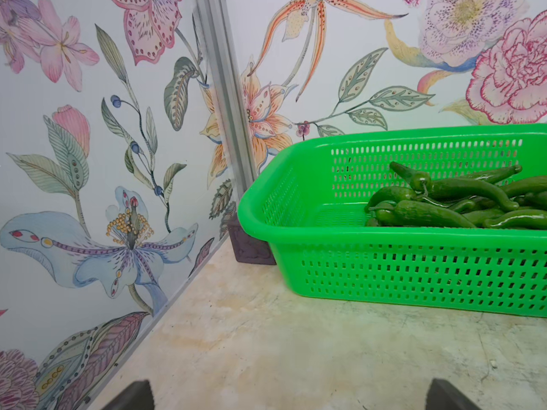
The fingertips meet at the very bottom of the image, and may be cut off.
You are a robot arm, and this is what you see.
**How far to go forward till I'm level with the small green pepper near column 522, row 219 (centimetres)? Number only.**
16.9

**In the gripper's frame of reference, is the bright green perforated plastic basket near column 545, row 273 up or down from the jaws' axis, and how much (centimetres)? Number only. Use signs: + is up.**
-2.7

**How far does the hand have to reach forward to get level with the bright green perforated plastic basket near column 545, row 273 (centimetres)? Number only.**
11.0

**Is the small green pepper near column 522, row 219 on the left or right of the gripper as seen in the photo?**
right

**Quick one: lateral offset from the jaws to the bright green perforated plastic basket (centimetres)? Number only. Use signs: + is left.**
-18.3

